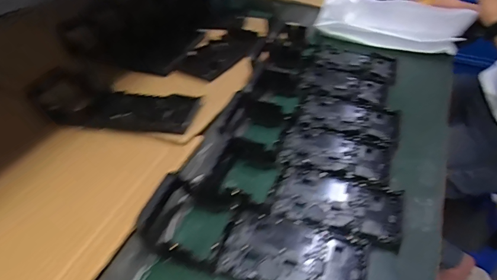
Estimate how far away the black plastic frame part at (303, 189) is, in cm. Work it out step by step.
Endpoints: (215, 165), (402, 224)
True size ≈ 21.4 cm
Apparent size = √((402 - 215)² + (224 - 165)²) = 196 px
Focal length ≈ 360 px
Distance from the camera = focal length · true size / apparent size = 360 · 21.4 / 196 = 39.3 cm
